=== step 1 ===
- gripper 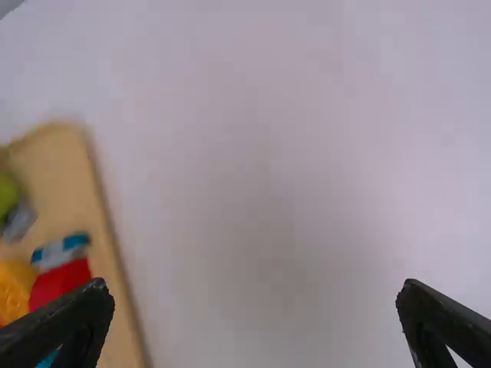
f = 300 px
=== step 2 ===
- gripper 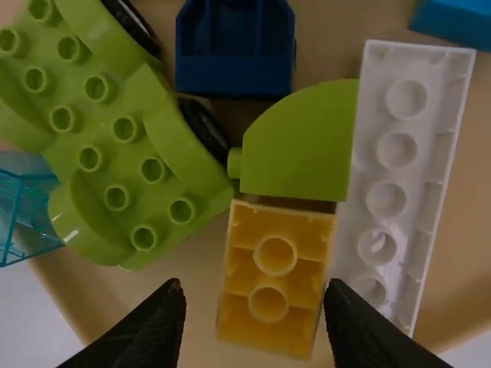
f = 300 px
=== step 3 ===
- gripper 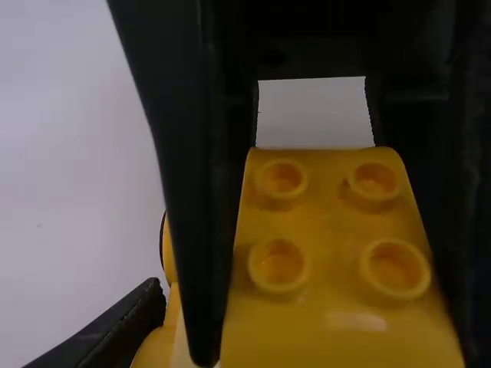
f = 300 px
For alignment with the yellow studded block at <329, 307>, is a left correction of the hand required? No.
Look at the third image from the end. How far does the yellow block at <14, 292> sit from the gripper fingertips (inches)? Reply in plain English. I estimate 8.8 inches.
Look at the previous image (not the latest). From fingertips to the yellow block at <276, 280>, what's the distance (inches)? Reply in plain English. The gap is 0.7 inches.
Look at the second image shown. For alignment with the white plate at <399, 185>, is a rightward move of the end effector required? Yes.
